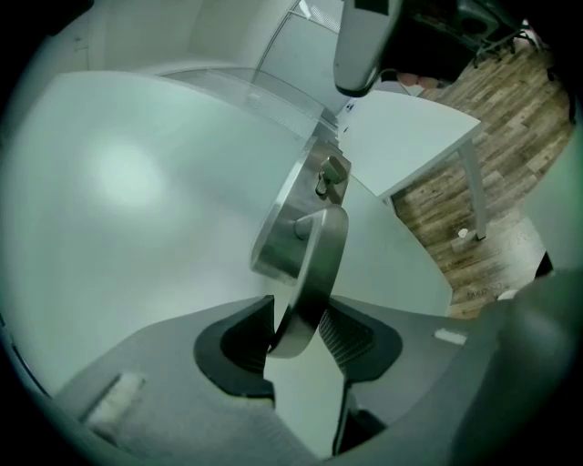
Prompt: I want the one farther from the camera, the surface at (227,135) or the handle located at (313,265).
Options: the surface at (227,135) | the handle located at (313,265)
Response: the surface at (227,135)

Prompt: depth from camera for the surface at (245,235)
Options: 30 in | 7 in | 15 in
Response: 15 in

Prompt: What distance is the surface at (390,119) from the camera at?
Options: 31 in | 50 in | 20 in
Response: 20 in

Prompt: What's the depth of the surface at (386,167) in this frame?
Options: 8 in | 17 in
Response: 17 in

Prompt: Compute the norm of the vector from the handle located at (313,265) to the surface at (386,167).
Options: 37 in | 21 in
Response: 21 in

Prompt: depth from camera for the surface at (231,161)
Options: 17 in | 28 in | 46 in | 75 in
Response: 17 in

